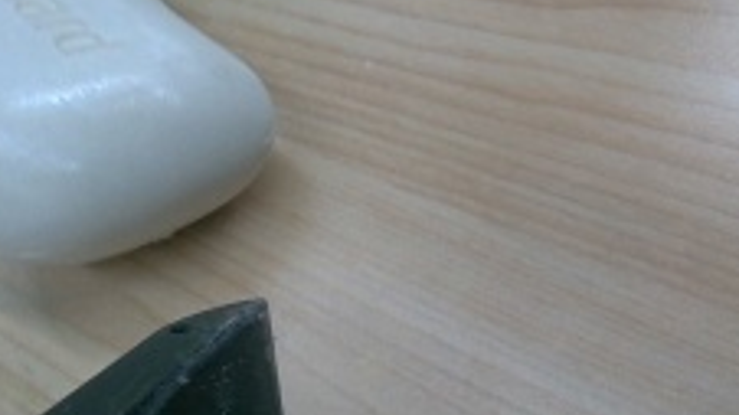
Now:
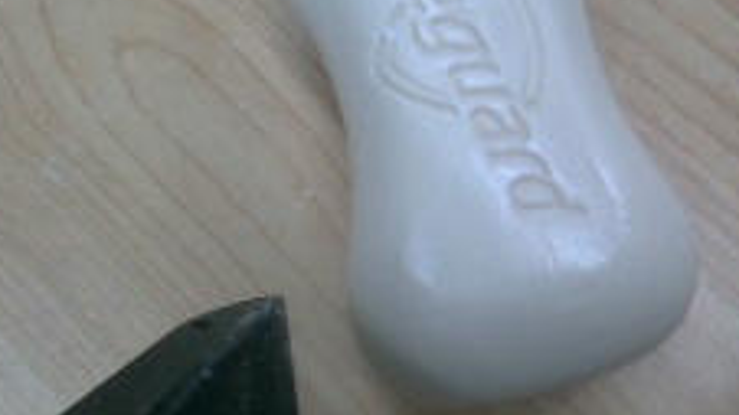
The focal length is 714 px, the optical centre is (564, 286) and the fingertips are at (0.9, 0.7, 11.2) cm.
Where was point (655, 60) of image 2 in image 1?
[242, 31]
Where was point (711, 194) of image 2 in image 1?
[308, 98]
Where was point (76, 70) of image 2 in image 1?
out of view
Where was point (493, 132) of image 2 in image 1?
[37, 14]
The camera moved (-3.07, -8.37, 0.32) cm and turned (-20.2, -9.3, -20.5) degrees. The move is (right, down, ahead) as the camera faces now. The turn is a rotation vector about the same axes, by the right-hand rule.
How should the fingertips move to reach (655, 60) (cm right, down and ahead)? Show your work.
Match in image 1: (242, 31)
Lens distortion: small
With the camera's turn undone = (242, 31) rotated by (20.2, 9.3, 20.5) degrees = (489, -385)
Parallax in y = -385 - 60 = -445 px
Pixels from centre = -385 - 286 = -671 px
Depth = (focal length × move down - pixels from centre × move ahead) / parallax = (714 × (-8.37) - (-671) × 0.32) / (-445) = (-5976.18 - (-214.72)) / (-445) = -5761.46 / (-445) = 12.9 cm
Right of the camera = (x - centre x) × depth / focal length = (655 - 564) × 12.9 / 714 = 1.6 cm
Down from the camera = (y - centre y) × depth / focal length = (60 - 286) × 12.9 / 714 = -4.1 cm
Offset = (right, down, depth) - fingertips = (1.6, -4.1, 12.9) - (0.9, 0.7, 11.2) = (0.7, -4.8, 1.7) cm
Would closing now pinch that exact spot? no
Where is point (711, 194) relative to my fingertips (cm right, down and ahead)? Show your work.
Match in image 1: (308, 98)
Lens distortion: small
With the camera's turn undone = (308, 98) rotated by (20.2, 9.3, 20.5) degrees = (537, -269)
Parallax in y = -269 - 194 = -463 px
Pixels from centre = -269 - 286 = -555 px
Depth = (focal length × move down - pixels from centre × move ahead) / parallax = (714 × (-8.37) - (-555) × 0.32) / (-463) = (-5976.18 - (-177.6)) / (-463) = -5798.58 / (-463) = 12.5 cm
Right of the camera = (x - centre x) × depth / focal length = (711 - 564) × 12.5 / 714 = 2.6 cm
Down from the camera = (y - centre y) × depth / focal length = (194 - 286) × 12.5 / 714 = -1.6 cm
Offset = (right, down, depth) - fingertips = (2.6, -1.6, 12.5) - (0.9, 0.7, 11.2) = (1.7, -2.3, 1.3) cm
Would closing now pinch that exact spot? no
